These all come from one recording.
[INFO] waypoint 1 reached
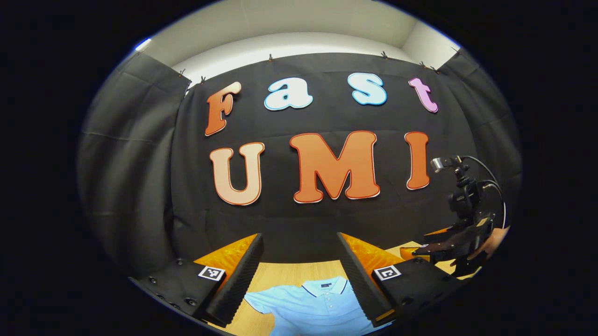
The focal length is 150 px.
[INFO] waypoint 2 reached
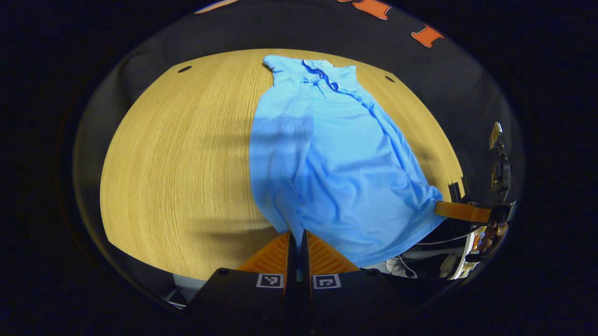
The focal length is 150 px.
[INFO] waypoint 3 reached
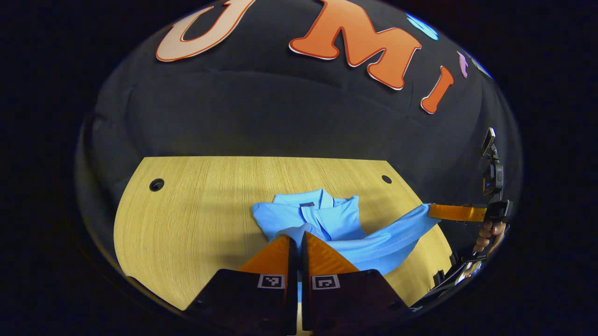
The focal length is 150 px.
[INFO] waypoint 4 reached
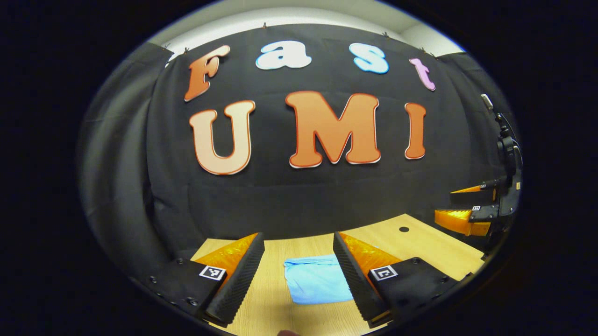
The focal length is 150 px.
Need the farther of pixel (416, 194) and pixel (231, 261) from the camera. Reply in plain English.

Pixel (416, 194) is further.

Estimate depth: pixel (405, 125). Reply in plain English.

Close to 54.7 cm.

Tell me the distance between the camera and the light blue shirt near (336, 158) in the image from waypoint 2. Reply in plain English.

Estimated at 21.3 cm.

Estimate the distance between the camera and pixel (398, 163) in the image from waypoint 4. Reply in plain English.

That's 58.9 cm.

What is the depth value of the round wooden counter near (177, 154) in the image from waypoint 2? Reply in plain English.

Approximately 17.5 cm.

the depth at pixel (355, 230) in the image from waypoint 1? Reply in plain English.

63.4 cm.

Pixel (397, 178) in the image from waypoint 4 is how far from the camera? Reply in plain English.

Close to 61.4 cm.

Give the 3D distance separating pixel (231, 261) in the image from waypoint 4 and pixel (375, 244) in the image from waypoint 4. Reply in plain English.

Just about 65.3 cm.

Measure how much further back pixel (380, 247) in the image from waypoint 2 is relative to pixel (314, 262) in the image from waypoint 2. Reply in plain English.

7.3 cm farther.

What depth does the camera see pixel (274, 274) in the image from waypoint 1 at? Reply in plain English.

Around 54.8 cm.

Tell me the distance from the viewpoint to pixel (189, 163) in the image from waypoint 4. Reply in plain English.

The depth is 54.9 cm.

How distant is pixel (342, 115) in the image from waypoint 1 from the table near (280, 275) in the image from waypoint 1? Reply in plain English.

It comes to 91.1 cm.

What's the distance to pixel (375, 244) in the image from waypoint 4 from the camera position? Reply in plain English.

About 51.5 cm.

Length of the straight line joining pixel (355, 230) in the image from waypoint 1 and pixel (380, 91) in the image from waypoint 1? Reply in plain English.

It comes to 85.5 cm.

